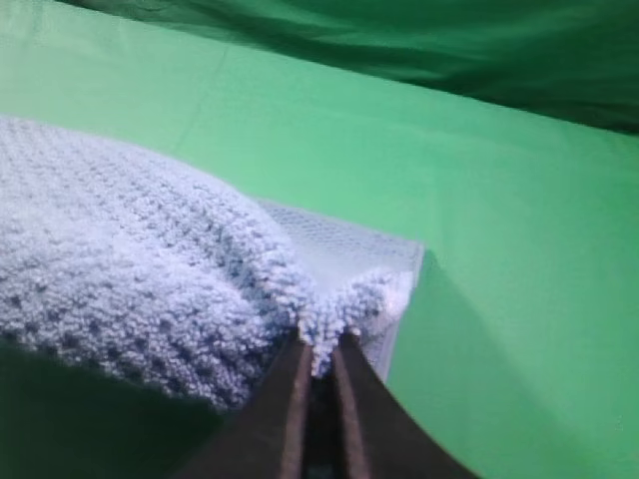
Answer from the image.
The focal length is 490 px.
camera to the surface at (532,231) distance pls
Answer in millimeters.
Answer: 422mm.
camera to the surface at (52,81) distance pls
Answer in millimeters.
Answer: 518mm.
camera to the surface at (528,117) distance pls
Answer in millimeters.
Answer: 473mm.
